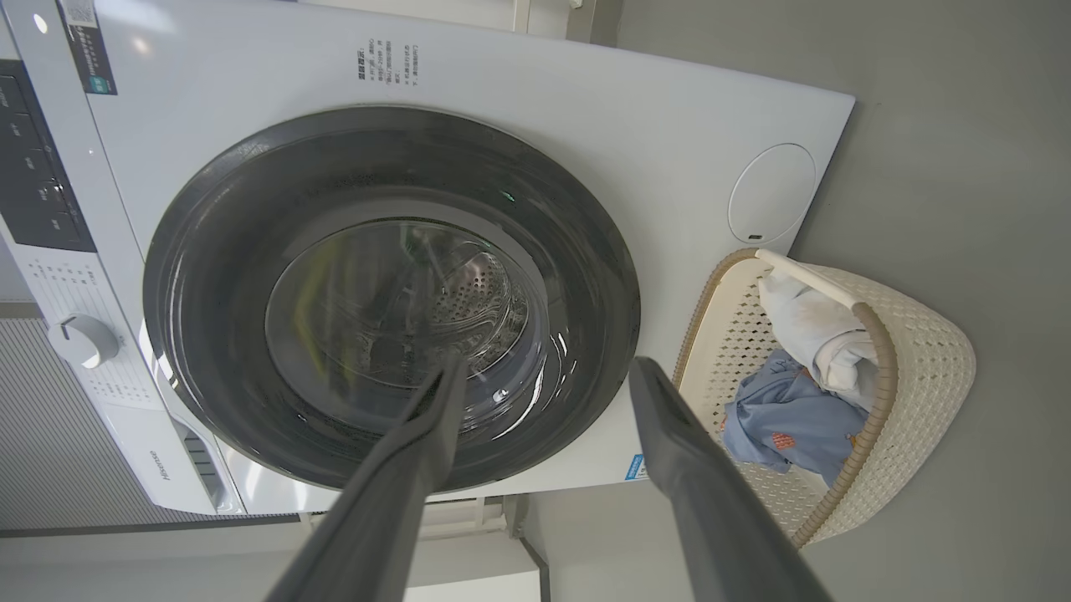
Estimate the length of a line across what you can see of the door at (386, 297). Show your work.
True span ≈ 44.8 cm
Endpoints: (144, 290), (639, 306)
Span in pixels = sqrt((639 - 144)^2 + (306 - 290)^2) = 495 px
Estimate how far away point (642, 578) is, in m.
0.832
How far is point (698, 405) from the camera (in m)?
0.522
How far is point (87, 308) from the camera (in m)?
0.363
